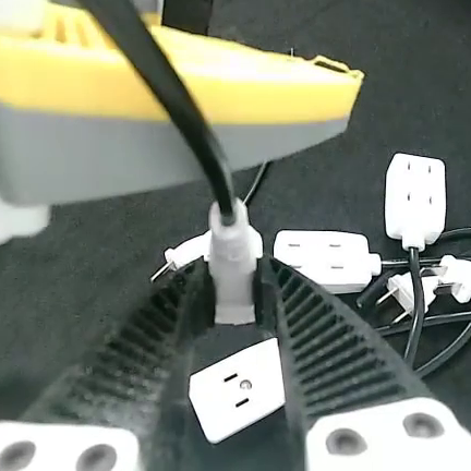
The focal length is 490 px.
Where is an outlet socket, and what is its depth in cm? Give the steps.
Pixel: (237, 386)
Endpoints: (225, 357), (257, 421)
Span in the image = √((257 - 225)² + (421 - 357)²) = 72 px
Actual span ≈ 3.0 cm
Distance from the camera = focal length · actual span / span in the image = 490 · 3.0 / 72 = 20.4 cm
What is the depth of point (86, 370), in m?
0.088
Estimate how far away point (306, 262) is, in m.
0.247
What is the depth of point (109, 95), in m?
0.069
